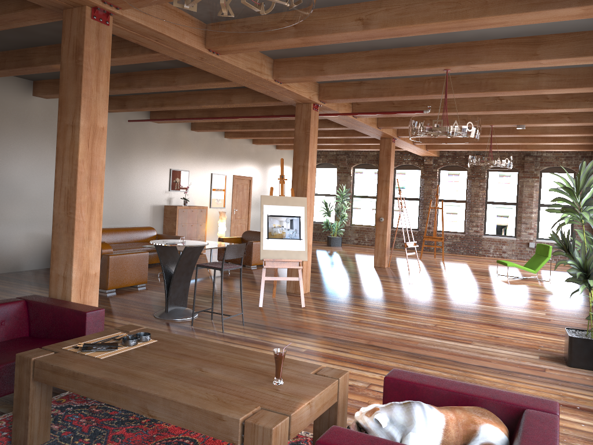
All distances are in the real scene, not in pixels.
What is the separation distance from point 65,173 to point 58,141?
0.30 metres

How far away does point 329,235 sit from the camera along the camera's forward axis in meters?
18.1

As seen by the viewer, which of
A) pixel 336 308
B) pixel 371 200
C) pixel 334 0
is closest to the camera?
pixel 334 0

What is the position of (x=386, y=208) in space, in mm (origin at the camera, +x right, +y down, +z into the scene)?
(2136, 240, 12171)

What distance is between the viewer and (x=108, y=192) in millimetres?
10790

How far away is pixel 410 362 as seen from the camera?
502 centimetres

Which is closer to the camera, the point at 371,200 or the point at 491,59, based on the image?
the point at 491,59

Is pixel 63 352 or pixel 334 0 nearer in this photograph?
pixel 63 352

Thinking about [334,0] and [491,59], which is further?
[491,59]

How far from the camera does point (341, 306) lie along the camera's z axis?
7515mm

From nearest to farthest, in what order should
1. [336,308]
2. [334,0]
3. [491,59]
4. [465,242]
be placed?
[334,0] < [491,59] < [336,308] < [465,242]

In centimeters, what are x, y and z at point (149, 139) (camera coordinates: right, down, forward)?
(-338, -136, 1177)

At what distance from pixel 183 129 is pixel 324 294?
6442mm

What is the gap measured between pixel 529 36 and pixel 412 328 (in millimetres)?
3621

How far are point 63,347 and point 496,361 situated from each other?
4082 mm

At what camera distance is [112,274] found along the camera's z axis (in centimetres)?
762

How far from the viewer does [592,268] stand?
4.92m

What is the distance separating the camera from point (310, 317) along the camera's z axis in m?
6.68

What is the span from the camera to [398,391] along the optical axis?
277 cm

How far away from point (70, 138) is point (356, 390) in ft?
10.5

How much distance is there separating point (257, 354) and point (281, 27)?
6.53ft

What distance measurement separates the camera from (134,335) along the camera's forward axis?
3457mm

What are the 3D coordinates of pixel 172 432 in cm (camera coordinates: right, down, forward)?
(-79, 148, 326)
